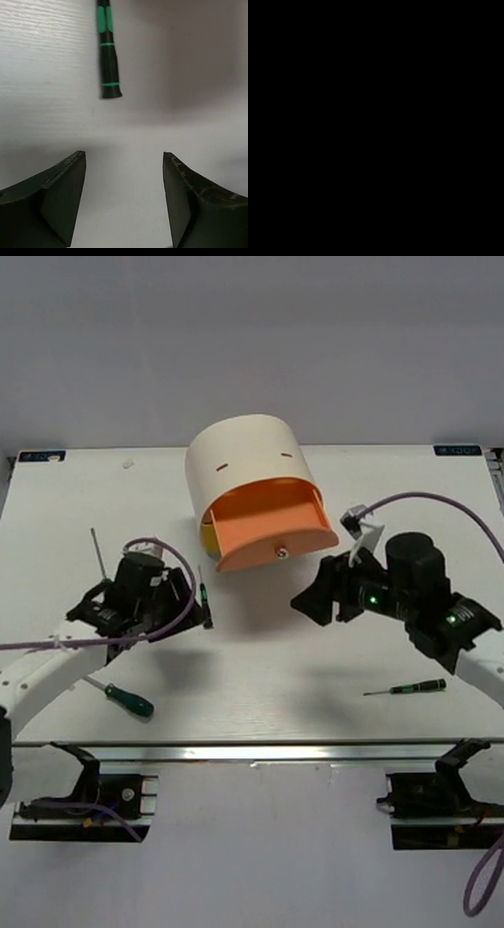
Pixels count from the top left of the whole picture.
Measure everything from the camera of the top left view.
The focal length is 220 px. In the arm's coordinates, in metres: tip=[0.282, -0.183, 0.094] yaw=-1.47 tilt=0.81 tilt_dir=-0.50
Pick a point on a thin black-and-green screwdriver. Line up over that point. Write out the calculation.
Thin black-and-green screwdriver: at (106, 44)
Where the gripper would land: (84, 130)
Error right in the image ≈ 0.019 m
Error up in the image ≈ 0.079 m
Image right, in the arm's axes = (cos(yaw), sin(yaw)) = (cos(-1.47), sin(-1.47)) = (0.101, -0.995)
Image up, in the arm's axes = (-sin(yaw), cos(yaw)) = (0.995, 0.101)
Move = error right · image right + error up · image up = 0.019 · (0.101, -0.995) + 0.079 · (0.995, 0.101) = (0.081, -0.011) m
New position = tip + move = (0.282, -0.183) + (0.081, -0.011) = (0.363, -0.194) m
Distance to move = √(0.081² + (-0.011)²) = 0.082 m
Lined up to begin with (within 0.02 m)? 0.082 ≥ 0.02, so no
